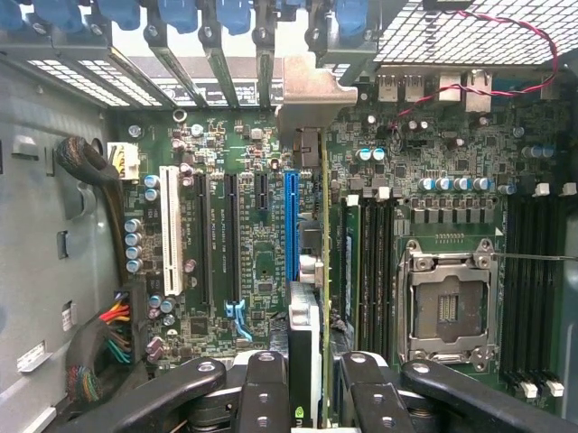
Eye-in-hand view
**Question:** I want to know how far the motherboard seen at (263,262) is from the camera. Reply in plain English.
**Answer:** 253 millimeters.

**Question:** How far is the computer case seen at (54,226) from me, looking through this camera? Reply in plain English.
**Answer:** Its depth is about 179 millimeters.

**Question:** Which object, the spot at (86,105) or the spot at (429,131), has more distance to the camera? Reply in plain English.
**Answer:** The spot at (429,131) is deeper.

**Question:** What's the z-distance of the spot at (408,165) from the camera? Reply in plain English.
**Answer:** The spot at (408,165) sits about 252 millimeters away.

